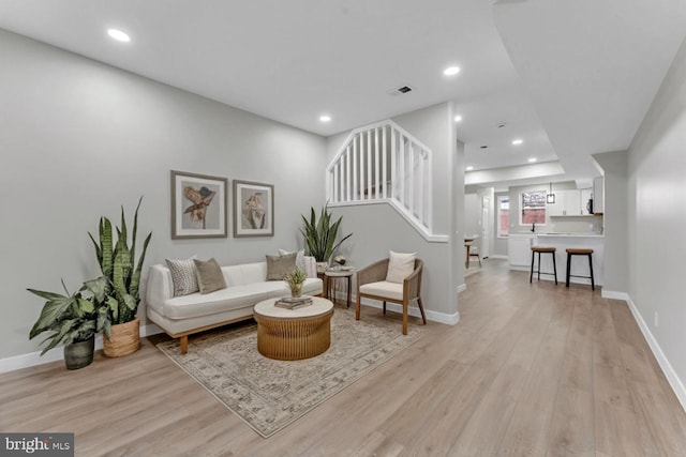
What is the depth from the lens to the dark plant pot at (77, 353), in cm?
249.6
